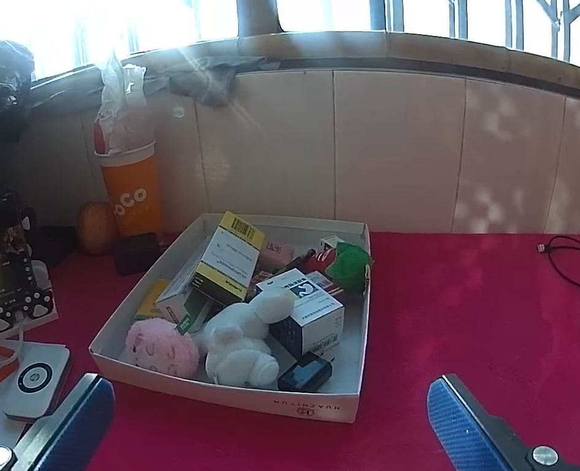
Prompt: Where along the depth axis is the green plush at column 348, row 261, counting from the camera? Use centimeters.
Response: 39.4

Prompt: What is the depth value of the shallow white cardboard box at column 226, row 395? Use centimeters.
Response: 28.8

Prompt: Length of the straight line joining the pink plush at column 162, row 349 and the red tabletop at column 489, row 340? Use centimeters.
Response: 33.6

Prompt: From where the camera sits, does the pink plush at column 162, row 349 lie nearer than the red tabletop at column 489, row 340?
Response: yes

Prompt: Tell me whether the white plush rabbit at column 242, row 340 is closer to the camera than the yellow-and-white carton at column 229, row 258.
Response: yes

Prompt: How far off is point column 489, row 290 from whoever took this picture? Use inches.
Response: 17.3

